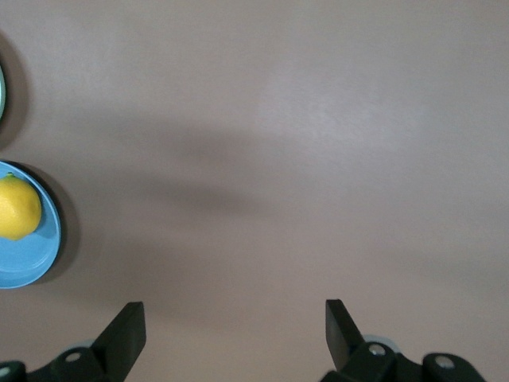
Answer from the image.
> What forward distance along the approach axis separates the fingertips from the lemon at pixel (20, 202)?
Approximately 0.258 m.
